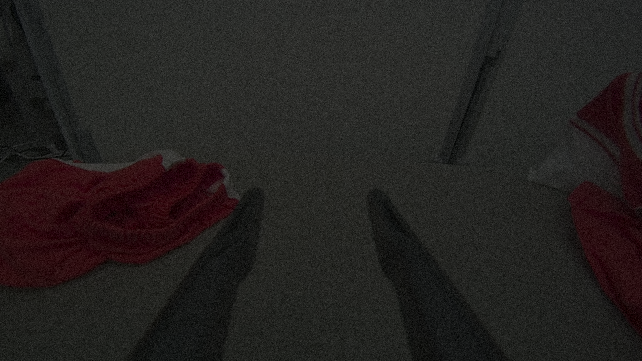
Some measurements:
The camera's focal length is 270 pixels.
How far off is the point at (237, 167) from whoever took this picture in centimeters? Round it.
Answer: 35 cm.
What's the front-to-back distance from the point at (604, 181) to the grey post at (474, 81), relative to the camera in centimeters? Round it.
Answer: 30 cm.
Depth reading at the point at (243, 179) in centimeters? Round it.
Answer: 33 cm.
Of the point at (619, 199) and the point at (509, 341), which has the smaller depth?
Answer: The point at (509, 341).
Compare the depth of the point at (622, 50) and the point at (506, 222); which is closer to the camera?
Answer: The point at (506, 222).
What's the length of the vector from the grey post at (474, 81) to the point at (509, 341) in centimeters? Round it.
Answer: 58 cm.
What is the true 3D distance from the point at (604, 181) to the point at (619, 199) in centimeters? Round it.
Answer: 3 cm.
